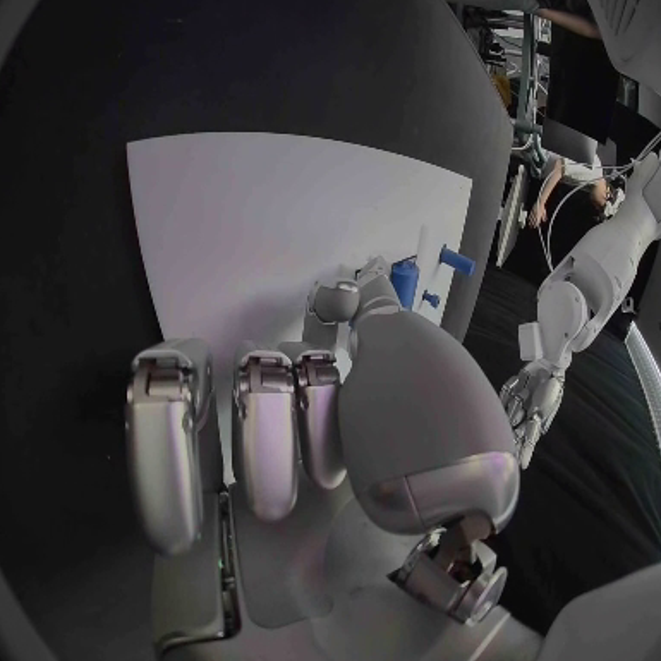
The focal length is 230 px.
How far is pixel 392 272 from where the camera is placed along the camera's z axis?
0.554 feet

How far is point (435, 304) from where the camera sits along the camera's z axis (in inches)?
9.86

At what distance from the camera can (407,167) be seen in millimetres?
167

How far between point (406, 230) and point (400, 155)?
0.056 meters

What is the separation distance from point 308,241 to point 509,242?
6.129 ft

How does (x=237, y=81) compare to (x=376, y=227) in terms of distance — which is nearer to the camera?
(x=237, y=81)

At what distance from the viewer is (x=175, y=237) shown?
3.19 inches

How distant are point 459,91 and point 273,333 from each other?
0.975 ft

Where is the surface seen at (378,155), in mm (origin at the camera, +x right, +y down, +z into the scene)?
(33, -99, 141)

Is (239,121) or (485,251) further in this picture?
(485,251)

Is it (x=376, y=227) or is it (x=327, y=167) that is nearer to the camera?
(x=327, y=167)

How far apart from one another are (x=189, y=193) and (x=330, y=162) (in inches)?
3.07

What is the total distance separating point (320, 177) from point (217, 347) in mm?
93

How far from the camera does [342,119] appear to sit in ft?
0.375

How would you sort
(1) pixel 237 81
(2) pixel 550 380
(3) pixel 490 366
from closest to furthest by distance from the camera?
(1) pixel 237 81
(2) pixel 550 380
(3) pixel 490 366

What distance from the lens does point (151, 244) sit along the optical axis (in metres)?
0.075

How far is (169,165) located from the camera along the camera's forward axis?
0.069m

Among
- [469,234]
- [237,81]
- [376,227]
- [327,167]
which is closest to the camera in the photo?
[237,81]

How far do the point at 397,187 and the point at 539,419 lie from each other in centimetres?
34.0

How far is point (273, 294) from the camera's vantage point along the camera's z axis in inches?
4.95

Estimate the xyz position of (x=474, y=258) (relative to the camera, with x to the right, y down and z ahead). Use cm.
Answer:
(33.4, -13.3, 45.8)

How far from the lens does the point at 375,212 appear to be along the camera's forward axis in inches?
6.24

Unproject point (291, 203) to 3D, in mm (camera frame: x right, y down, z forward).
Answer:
(-21, -53, 113)
